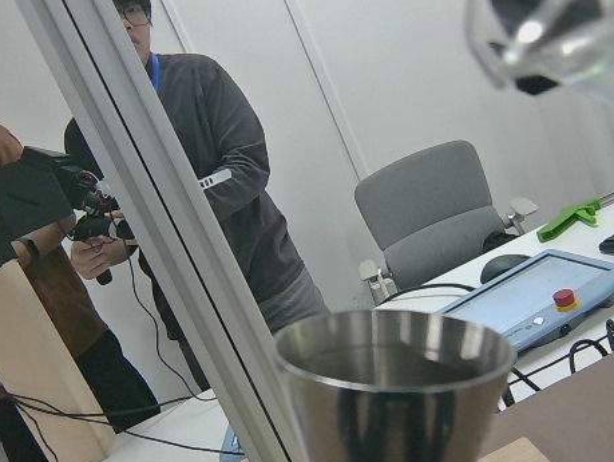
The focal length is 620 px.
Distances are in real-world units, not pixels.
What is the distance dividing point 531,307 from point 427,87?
1753 millimetres

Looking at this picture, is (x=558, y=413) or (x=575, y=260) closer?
(x=558, y=413)

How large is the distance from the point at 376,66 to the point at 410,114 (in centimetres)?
23.6

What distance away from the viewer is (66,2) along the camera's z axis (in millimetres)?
462

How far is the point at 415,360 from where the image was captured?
0.18 m

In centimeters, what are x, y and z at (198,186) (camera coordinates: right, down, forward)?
(-8.6, -3.5, 50.0)

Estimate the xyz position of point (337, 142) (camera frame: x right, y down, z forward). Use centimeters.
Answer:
(12.3, -35.2, 248.2)

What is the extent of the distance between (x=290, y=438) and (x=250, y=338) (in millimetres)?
97

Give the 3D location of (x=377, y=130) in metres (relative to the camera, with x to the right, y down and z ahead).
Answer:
(0.287, -0.406, 2.510)

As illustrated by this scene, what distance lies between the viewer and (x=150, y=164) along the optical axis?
48.8 centimetres

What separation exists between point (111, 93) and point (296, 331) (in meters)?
0.36

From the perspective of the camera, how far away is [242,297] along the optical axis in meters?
0.51

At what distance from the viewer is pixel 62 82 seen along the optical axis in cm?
47.2

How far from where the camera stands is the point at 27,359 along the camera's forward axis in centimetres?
111.1

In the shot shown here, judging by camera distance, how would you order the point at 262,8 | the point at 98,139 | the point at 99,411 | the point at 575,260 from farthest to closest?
1. the point at 262,8
2. the point at 99,411
3. the point at 575,260
4. the point at 98,139

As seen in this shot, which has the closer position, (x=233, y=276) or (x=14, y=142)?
(x=233, y=276)

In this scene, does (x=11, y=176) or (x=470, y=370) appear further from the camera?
(x=11, y=176)

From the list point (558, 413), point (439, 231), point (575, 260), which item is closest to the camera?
point (558, 413)

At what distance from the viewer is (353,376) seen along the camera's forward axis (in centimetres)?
17.5

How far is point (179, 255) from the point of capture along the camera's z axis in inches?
19.63

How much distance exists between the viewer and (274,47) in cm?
238.9

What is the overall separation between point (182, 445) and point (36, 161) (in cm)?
53.9

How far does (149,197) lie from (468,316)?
651mm
